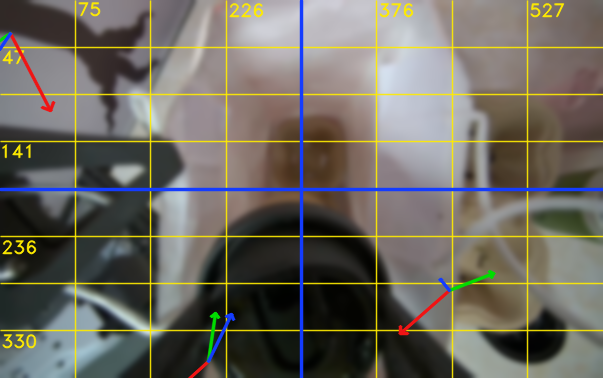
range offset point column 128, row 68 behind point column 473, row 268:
20.4 cm
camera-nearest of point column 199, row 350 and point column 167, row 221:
point column 199, row 350
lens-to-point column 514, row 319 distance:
19.5 cm
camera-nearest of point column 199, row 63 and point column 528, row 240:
point column 199, row 63
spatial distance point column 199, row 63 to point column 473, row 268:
32.2 cm
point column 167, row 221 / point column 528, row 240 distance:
33.0 cm
